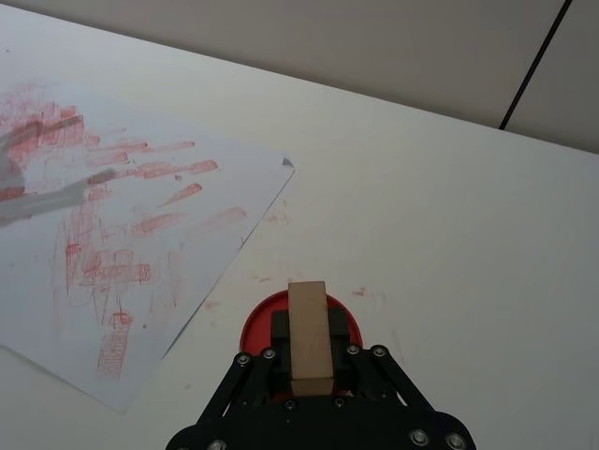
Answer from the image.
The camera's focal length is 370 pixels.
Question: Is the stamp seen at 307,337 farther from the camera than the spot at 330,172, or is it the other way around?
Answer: spot at 330,172

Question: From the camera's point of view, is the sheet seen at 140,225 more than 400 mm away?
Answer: no

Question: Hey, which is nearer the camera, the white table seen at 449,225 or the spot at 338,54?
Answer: white table seen at 449,225

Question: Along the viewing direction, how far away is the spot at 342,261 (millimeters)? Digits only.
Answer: 254

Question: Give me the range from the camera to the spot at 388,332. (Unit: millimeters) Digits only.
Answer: 223

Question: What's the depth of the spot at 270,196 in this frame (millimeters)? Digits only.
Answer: 286

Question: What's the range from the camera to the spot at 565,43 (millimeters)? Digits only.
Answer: 303

